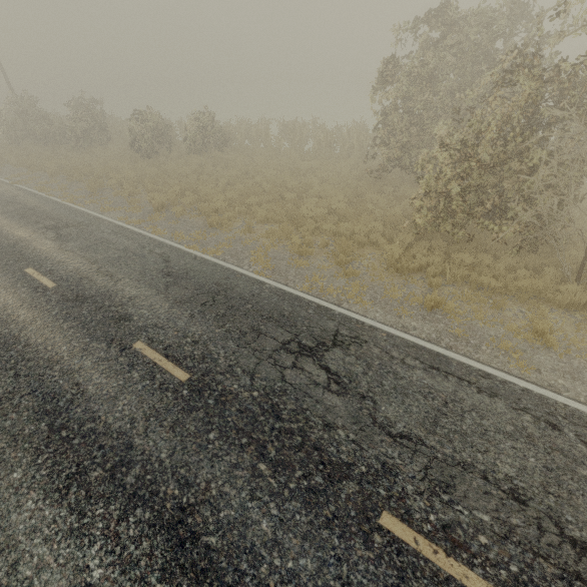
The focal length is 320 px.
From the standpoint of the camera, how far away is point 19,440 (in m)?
5.47

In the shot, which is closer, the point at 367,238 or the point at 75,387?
the point at 75,387

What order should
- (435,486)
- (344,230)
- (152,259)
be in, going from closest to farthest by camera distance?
(435,486) → (152,259) → (344,230)

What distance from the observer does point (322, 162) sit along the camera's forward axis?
18742mm

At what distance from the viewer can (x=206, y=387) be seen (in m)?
6.08

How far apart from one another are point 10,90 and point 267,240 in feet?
95.0

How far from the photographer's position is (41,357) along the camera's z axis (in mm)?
6990

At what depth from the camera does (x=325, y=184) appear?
48.8 ft

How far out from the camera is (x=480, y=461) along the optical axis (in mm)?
4722

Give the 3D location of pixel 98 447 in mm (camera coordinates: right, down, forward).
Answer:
(-3196, 2536, 5254)

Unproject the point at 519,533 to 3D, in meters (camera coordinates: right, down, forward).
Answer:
(2.91, 3.09, 3.96)

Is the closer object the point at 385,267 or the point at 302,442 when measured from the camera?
the point at 302,442

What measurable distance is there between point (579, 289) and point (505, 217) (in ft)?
9.11

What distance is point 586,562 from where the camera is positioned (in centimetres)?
369

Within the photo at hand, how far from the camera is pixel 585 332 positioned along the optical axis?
7147 millimetres

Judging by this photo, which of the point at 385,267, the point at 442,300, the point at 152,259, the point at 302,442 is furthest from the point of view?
the point at 152,259

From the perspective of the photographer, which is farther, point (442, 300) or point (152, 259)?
point (152, 259)

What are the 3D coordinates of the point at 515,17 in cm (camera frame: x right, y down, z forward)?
(778, -963, 1138)

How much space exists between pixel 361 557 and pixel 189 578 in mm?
2113

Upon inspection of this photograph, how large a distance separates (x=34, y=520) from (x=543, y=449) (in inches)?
299

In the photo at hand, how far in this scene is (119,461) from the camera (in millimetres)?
5042

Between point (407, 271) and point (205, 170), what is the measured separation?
13.7m

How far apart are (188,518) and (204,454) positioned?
885mm
